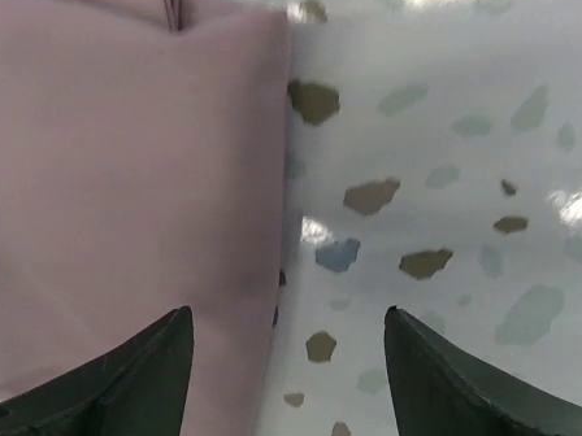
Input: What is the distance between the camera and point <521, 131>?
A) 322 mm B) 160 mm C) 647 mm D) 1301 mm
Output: B) 160 mm
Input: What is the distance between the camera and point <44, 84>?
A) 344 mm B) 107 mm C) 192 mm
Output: C) 192 mm
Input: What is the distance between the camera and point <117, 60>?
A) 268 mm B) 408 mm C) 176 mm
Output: C) 176 mm
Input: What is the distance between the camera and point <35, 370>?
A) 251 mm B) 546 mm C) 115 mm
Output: A) 251 mm
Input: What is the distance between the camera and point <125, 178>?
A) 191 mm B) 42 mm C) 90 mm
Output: A) 191 mm
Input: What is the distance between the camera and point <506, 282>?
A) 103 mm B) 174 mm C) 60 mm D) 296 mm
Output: B) 174 mm
